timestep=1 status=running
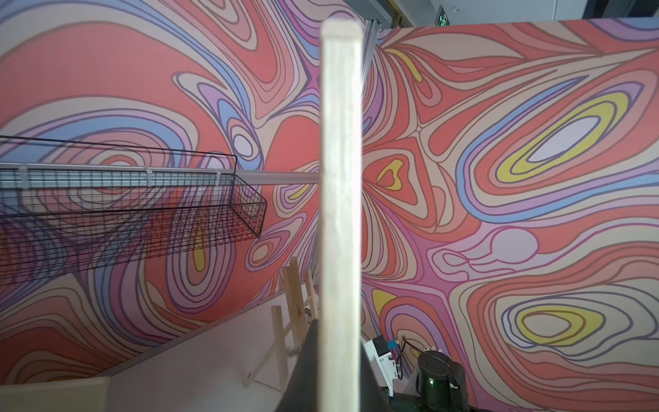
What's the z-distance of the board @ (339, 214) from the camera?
Approximately 2.1 in.
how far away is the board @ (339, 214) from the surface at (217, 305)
About 32.9 in, straight-line.
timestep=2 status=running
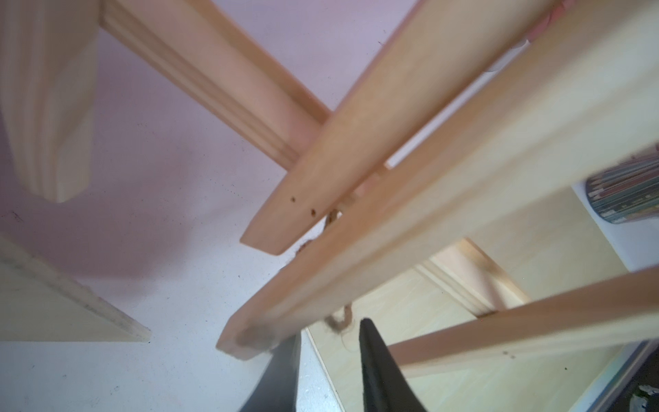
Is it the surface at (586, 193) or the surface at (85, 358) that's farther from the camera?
It's the surface at (586, 193).
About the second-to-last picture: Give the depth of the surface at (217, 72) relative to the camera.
20.5 in, roughly.
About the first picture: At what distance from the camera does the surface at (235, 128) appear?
It's 23.4 in away.
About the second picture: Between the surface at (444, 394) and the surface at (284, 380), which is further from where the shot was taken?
The surface at (444, 394), it's more distant.
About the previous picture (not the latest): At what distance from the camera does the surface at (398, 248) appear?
Its depth is about 30.0 in.
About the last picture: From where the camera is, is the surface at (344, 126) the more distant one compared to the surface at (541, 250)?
No
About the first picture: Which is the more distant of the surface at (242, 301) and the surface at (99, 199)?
Probably the surface at (242, 301).
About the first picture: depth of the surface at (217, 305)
Maybe 29.1 in.
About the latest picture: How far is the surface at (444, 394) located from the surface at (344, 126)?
Best guess: 12.7 in.
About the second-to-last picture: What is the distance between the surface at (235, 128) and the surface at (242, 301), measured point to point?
Estimated: 22.0 in.
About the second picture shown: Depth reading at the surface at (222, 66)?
It's roughly 2.5 in from the lens.
